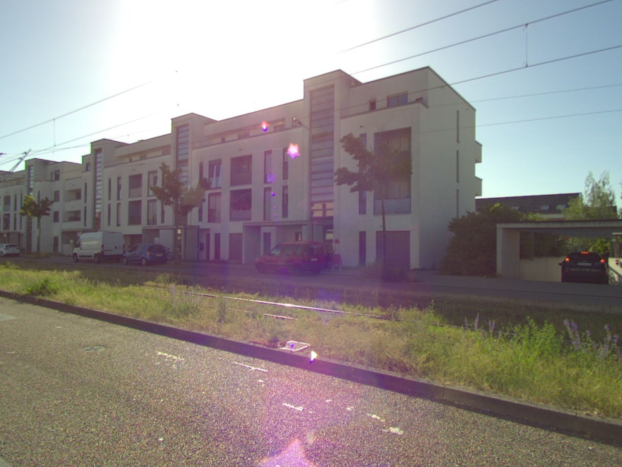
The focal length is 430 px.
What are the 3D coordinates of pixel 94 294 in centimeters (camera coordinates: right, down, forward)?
(-539, 147, 1025)

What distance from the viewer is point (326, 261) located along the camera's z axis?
79.4 ft

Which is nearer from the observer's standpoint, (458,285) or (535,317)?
(535,317)

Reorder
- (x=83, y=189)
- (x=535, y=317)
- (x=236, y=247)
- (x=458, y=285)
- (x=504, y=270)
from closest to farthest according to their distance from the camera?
(x=535, y=317) < (x=458, y=285) < (x=504, y=270) < (x=236, y=247) < (x=83, y=189)

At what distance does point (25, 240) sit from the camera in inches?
1986

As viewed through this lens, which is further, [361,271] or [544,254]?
[544,254]

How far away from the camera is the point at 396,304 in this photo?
35.0ft

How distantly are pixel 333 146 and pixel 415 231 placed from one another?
8091mm

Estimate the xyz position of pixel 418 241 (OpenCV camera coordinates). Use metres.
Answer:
(6.31, 0.49, 26.12)

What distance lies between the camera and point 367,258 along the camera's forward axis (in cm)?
2792

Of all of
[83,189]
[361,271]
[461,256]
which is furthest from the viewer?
[83,189]

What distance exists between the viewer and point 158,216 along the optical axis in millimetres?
40942

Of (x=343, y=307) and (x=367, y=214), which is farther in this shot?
(x=367, y=214)

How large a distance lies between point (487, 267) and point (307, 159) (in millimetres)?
14131

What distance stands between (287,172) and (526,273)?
16.8 meters

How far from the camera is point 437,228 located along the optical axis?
2856 centimetres

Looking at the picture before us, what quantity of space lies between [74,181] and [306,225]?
41856 millimetres

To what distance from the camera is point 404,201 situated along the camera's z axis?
88.0 feet

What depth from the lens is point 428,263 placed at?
27.1 meters

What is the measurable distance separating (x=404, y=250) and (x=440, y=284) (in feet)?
27.9

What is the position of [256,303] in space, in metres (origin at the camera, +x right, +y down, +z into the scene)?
(-1.37, 1.71, 10.63)

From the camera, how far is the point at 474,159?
35852 mm

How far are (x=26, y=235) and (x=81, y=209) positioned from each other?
53.3ft
